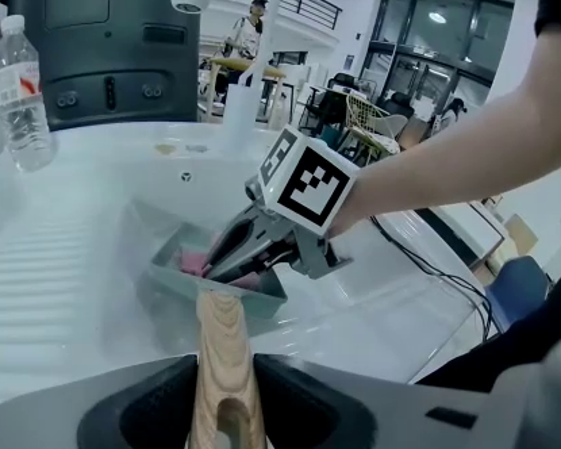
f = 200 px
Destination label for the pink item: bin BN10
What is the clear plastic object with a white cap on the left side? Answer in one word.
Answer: Bottle
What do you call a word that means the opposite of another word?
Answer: An antonym
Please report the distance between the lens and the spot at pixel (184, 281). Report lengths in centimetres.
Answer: ~18 cm
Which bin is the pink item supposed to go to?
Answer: The pink item should go to bin BN10.
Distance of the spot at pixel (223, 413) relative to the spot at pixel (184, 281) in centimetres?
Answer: ~14 cm
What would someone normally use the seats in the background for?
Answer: They are normally used for sitting on.
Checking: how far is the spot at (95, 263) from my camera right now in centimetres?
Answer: ~14 cm
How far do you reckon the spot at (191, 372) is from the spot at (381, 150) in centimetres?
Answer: ~175 cm
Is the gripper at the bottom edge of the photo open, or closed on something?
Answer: Closed on something wooden
